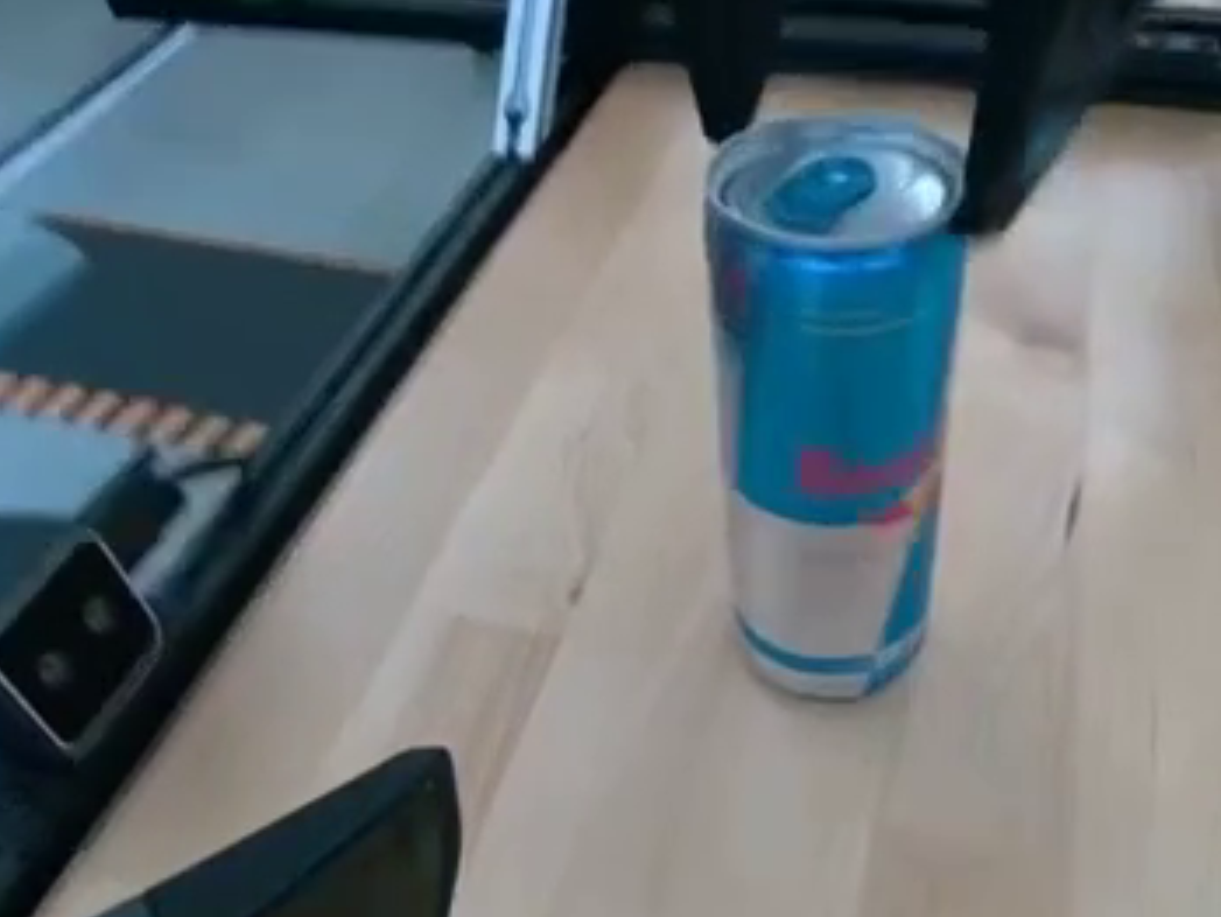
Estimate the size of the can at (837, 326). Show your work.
Physical span ≈ 13.9 cm
Opposite edges: (829, 116), (851, 693)
Apparent span = √((851 − 829)² + (693 − 116)²) = 577 px
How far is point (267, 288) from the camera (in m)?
1.926
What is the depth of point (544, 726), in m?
0.300
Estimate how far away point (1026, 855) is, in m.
0.272
